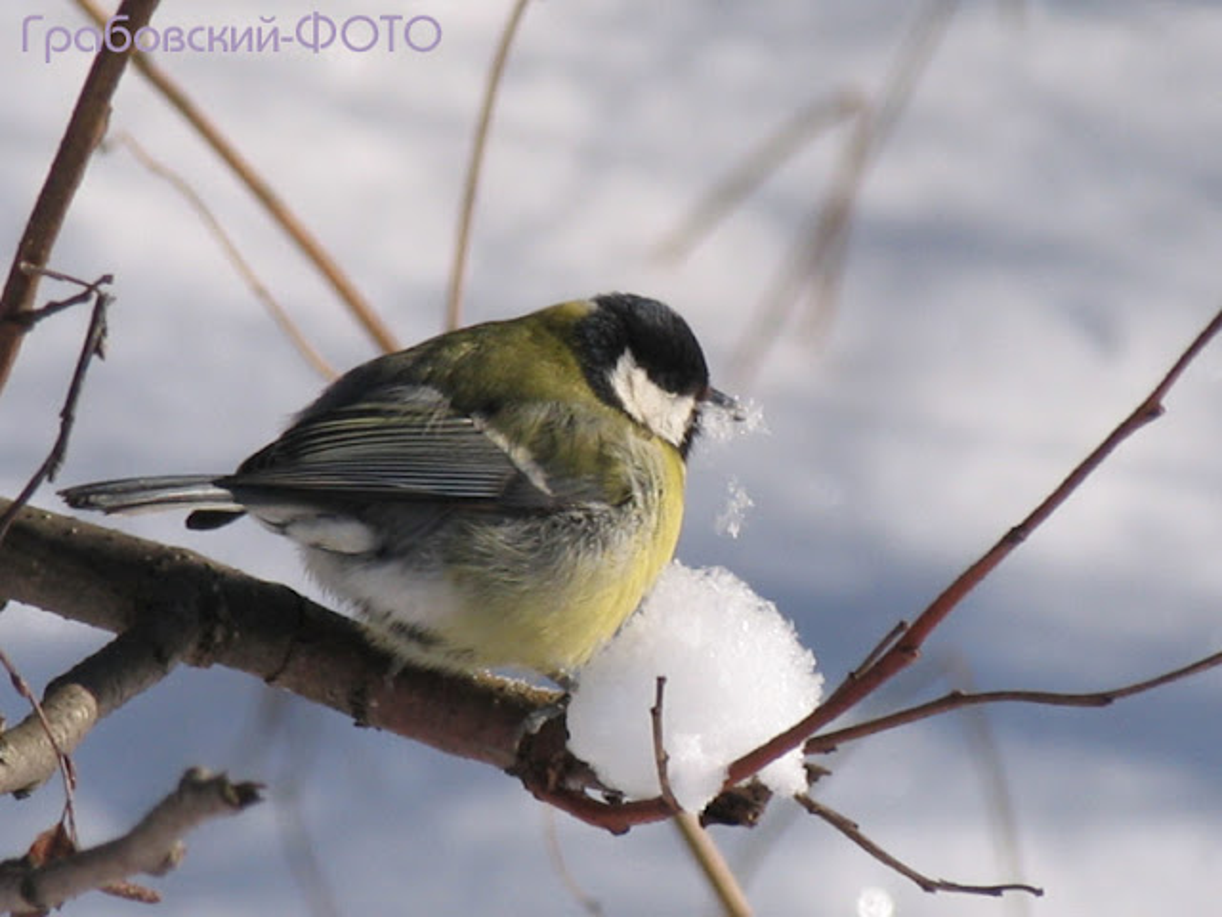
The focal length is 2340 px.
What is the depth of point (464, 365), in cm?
51.9
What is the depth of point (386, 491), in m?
0.478
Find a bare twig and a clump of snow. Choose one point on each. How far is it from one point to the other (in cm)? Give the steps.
Bare twig: at (902, 866), depth ≈ 38.2 cm
Clump of snow: at (701, 690), depth ≈ 42.3 cm
Difference across the image ≈ 4.0 cm
Depth difference = 42.3 - 38.2 = 4.1 cm
Distance = sqrt(difference across the image^2 + depth difference^2) = sqrt(4.0^2 + 4.1^2) = 5.7 cm
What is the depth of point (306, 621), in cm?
45.0
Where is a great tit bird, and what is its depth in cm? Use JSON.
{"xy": [480, 482], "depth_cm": 48.6}
